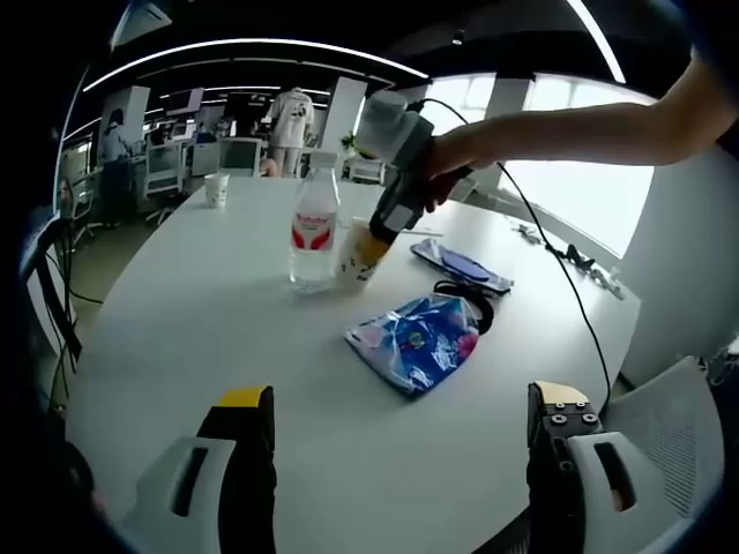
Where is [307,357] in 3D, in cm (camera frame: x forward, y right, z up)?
(22.1, -8.3, -7.1)

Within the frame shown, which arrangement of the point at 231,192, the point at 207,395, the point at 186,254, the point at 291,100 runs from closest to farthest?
the point at 207,395
the point at 186,254
the point at 231,192
the point at 291,100

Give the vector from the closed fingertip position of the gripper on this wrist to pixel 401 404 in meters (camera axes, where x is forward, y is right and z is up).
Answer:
(0.078, 0.010, -0.058)

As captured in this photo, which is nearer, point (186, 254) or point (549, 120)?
point (549, 120)

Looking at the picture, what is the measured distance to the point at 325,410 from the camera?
0.586 feet

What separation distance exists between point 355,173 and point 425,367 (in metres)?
3.233

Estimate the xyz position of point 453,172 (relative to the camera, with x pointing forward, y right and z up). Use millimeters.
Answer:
(258, 71, 131)

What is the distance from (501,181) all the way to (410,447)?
306.7 centimetres

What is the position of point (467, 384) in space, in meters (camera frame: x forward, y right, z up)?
(0.238, 0.080, -0.108)

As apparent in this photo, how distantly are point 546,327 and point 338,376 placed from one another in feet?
1.240

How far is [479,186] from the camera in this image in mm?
2862

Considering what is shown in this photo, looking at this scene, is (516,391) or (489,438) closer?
(489,438)

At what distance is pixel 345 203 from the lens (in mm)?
712

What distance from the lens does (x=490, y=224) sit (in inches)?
41.41

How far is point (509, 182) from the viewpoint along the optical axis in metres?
2.519

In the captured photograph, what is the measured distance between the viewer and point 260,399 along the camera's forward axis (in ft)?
0.279

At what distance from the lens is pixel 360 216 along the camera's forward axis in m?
0.633

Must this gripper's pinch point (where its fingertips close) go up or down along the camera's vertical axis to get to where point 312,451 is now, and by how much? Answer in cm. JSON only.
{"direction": "down", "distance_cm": 7.5}

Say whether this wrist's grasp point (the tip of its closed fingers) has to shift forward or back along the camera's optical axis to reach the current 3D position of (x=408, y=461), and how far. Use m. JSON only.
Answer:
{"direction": "forward", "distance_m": 0.031}

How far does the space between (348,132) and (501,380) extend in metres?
5.862

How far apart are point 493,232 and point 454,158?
781 mm

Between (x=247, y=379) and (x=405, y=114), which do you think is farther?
(x=405, y=114)

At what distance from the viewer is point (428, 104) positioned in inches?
136.34

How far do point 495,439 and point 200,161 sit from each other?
4.721 meters

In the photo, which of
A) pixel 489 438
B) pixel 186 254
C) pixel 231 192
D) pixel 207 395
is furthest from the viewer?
pixel 231 192

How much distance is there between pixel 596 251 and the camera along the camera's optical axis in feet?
5.576

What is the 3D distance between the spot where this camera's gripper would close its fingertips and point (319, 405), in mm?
96
